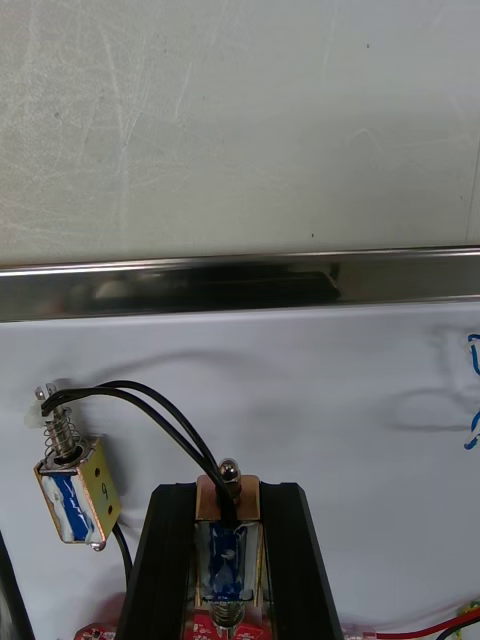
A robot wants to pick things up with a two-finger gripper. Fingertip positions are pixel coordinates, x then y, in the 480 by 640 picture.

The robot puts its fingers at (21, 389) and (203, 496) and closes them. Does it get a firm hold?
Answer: No

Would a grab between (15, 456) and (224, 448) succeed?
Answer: Yes

